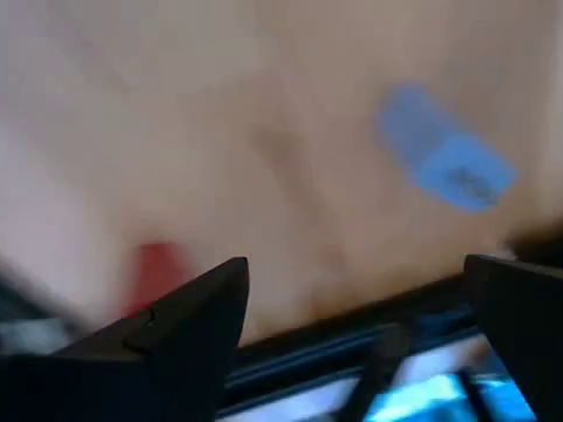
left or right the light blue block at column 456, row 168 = right
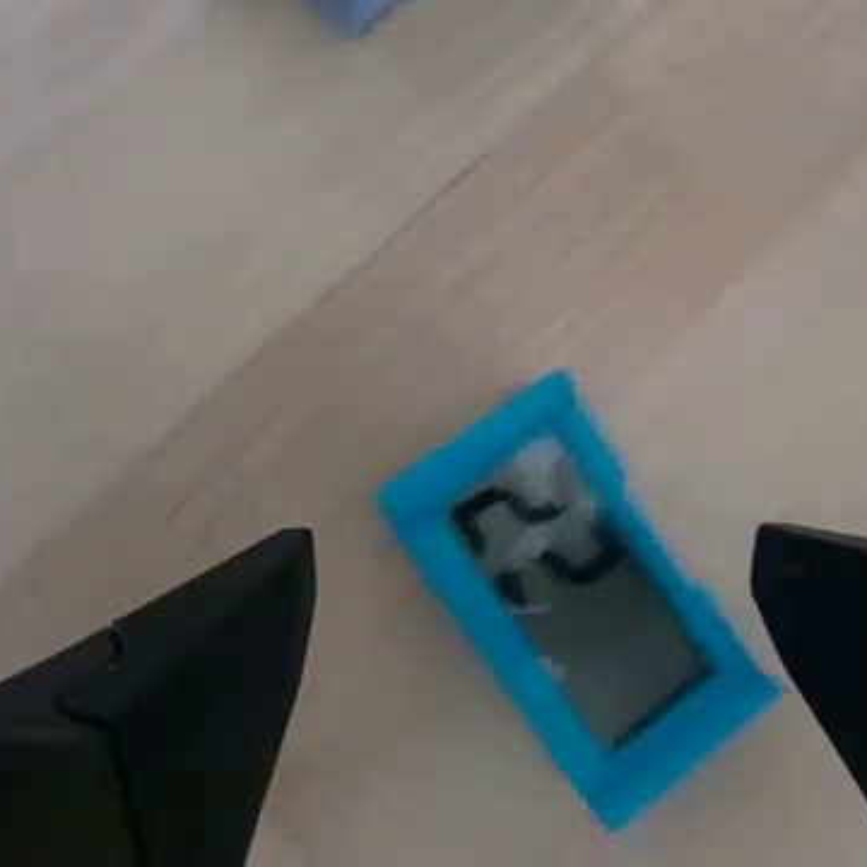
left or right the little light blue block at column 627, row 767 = right
